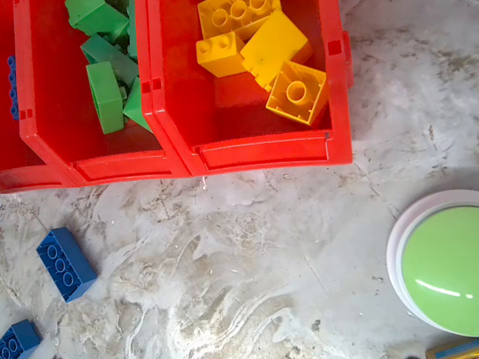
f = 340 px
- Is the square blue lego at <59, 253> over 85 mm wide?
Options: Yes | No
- No
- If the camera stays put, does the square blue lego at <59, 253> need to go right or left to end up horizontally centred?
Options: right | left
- right
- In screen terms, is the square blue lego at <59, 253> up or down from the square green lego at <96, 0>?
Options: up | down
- down
